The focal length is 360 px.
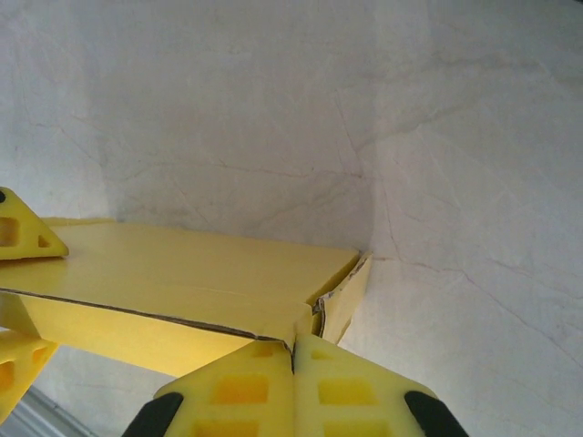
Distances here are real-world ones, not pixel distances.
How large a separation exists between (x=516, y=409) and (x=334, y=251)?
0.137 metres

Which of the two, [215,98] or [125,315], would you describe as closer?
[125,315]

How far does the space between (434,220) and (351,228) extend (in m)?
0.050

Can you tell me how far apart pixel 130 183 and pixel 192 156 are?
6.1cm

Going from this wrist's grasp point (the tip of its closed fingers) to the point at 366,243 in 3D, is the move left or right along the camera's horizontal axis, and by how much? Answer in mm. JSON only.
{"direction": "right", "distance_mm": 49}

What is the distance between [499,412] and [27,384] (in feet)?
0.780

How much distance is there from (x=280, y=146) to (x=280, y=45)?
0.222ft

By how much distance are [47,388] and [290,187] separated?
291mm

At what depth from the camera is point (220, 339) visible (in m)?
0.091

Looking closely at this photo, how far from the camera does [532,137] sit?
19.6cm

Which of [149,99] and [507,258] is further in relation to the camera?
[149,99]

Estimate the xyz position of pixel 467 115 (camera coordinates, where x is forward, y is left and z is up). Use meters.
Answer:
(0.206, -0.105, 0.061)

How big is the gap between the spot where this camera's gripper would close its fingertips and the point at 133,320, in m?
0.046

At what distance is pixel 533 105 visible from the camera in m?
0.196

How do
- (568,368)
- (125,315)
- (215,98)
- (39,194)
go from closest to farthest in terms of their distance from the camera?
1. (125,315)
2. (568,368)
3. (215,98)
4. (39,194)

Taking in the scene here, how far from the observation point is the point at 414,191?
217 mm

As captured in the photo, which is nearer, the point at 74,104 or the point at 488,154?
the point at 488,154

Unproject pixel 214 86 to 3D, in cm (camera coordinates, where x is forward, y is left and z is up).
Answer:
(25.8, 5.3, 9.7)

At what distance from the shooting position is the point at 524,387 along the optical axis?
0.201 meters

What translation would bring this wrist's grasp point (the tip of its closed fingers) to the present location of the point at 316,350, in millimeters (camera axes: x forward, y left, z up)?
(-12, -5, 5)

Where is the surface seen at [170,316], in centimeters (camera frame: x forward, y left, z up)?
(9.6, 3.1, -2.6)

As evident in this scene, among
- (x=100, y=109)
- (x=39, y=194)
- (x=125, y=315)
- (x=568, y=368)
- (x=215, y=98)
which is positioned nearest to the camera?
(x=125, y=315)

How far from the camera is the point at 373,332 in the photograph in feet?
0.746

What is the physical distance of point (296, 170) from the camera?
24.0 cm

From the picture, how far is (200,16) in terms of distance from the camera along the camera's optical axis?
0.259 meters

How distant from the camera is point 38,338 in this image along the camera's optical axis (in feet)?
0.434

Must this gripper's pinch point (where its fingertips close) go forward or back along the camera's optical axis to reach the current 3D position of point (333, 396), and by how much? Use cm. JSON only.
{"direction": "back", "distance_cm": 2.1}
